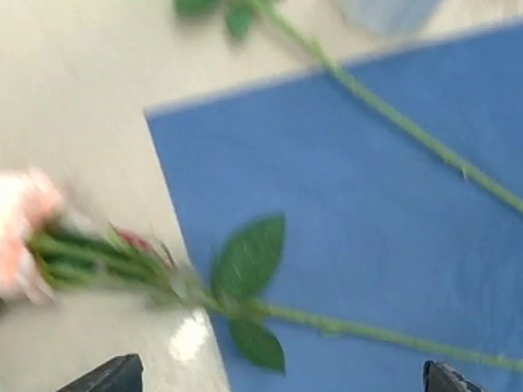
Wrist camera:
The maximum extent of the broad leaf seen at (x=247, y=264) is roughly 4.9cm.
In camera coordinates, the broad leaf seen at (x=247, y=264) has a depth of 32.0cm.
